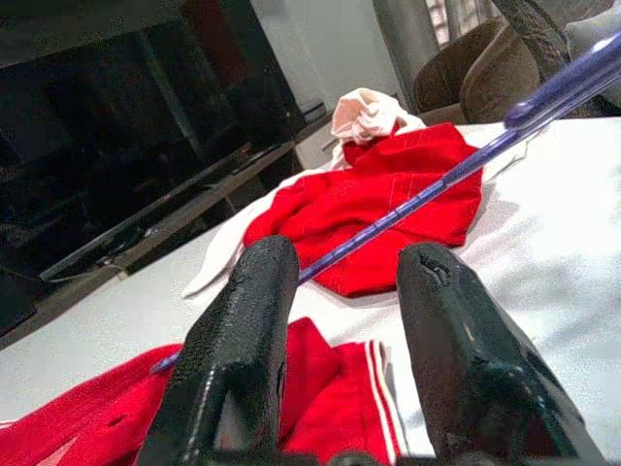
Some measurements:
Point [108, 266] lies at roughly 140.1 centimetres from the camera.
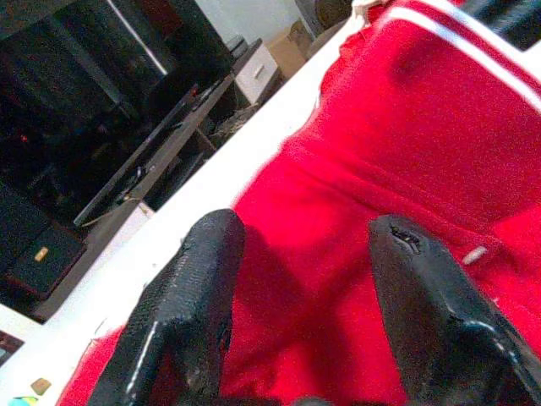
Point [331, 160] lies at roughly 10.4 centimetres from the camera.
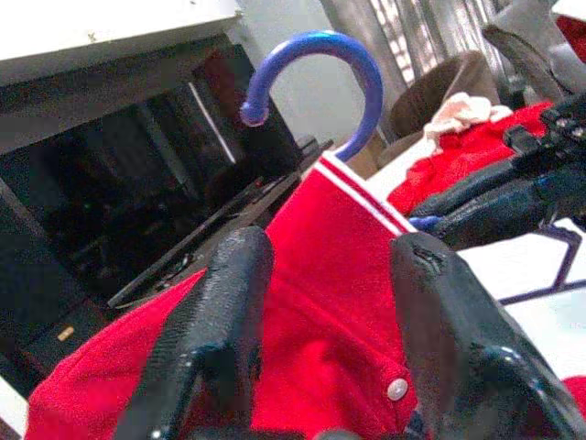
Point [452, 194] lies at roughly 18.7 centimetres from the camera.
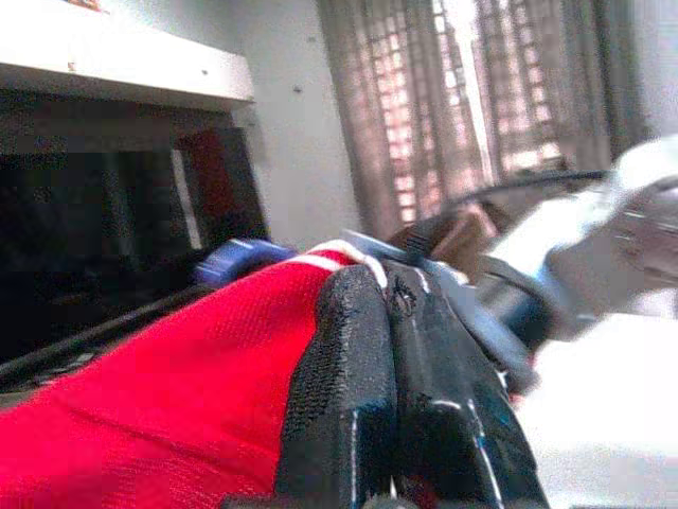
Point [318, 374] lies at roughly 6.3 centimetres from the camera.
